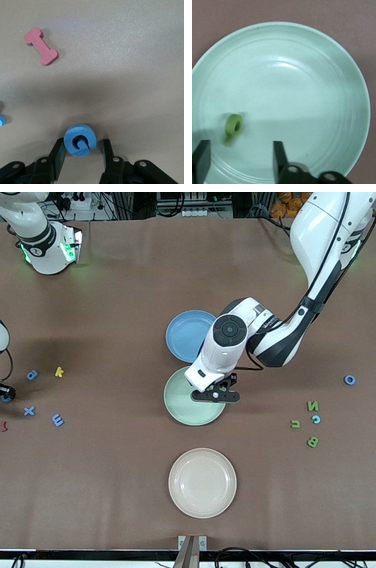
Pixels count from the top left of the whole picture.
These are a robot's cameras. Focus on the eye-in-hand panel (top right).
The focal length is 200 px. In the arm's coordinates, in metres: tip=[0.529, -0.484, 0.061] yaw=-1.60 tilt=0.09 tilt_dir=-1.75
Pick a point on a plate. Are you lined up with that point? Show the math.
Plate: at (315, 109)
Spot straight below the gripper: (239, 131)
Gap right in the picture ≈ 0.085 m
Gap up in the picture ≈ 0.022 m
Picture right, in the arm's axes = (cos(yaw), sin(yaw)) = (cos(-1.60), sin(-1.60)) = (-0.029, -1.000)
Picture up, in the arm's axes = (-sin(yaw), cos(yaw)) = (1.000, -0.029)
Move = gap right × picture right + gap up × picture up = 0.085 × (-0.029, -1.000) + 0.022 × (1.000, -0.029) = (0.020, -0.086) m
New position = tip + move = (0.529, -0.484) + (0.020, -0.086) = (0.549, -0.570) m
Distance to move = √(0.020² + (-0.086)²) = 0.088 m
Lined up (within 0.02 m)? 0.088 ≥ 0.02, so no
